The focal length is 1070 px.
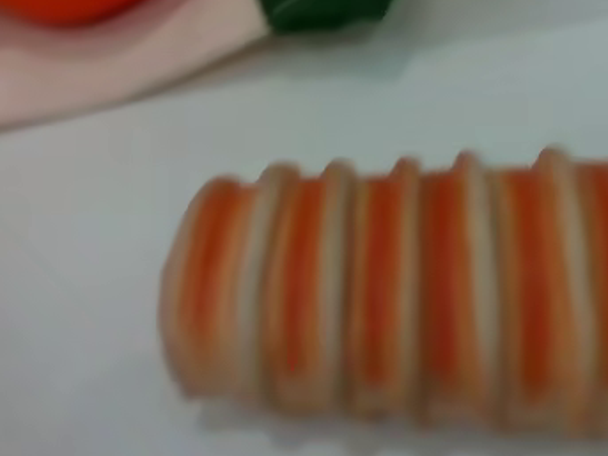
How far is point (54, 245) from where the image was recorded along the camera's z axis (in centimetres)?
29.5

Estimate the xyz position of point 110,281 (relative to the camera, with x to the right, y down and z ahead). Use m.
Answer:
(-0.051, 0.014, 0.286)

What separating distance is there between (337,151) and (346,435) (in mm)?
85

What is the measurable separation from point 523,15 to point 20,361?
0.574 feet

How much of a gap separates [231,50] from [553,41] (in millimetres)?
95

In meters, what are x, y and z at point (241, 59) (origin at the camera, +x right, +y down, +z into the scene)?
(-0.019, -0.052, 0.327)

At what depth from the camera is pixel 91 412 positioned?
0.266 metres

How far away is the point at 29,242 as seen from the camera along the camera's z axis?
0.973 feet

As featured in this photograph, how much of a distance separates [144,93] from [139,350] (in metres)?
0.088

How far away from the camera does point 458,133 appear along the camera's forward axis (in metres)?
0.300

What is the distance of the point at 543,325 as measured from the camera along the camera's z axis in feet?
0.727

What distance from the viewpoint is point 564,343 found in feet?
0.720

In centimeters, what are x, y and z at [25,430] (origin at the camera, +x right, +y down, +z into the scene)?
(-6.8, 5.0, 26.6)

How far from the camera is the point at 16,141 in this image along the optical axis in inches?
12.60

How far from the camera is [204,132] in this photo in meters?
0.312

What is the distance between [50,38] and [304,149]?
0.090 m

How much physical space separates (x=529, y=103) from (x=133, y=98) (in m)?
0.117

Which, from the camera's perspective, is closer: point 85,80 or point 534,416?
point 534,416

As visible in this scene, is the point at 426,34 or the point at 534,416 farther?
the point at 426,34

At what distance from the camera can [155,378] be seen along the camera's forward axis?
27.0cm
